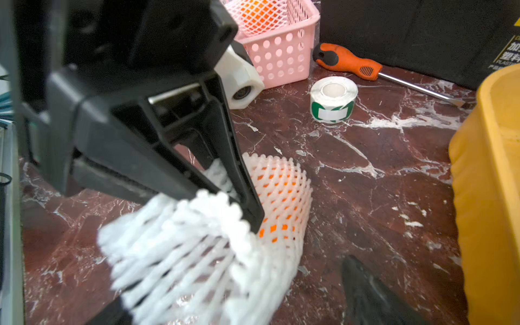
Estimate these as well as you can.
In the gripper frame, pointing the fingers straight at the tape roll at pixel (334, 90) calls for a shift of 97 mm to the right and 58 mm up.
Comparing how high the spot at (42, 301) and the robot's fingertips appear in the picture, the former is lower.
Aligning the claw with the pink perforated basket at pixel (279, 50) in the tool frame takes 29 mm to the right and 101 mm up.
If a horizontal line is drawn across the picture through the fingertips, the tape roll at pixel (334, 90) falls above it.
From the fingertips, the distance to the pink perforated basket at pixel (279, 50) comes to 239 mm.
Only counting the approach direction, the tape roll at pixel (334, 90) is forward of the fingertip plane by 179 mm.
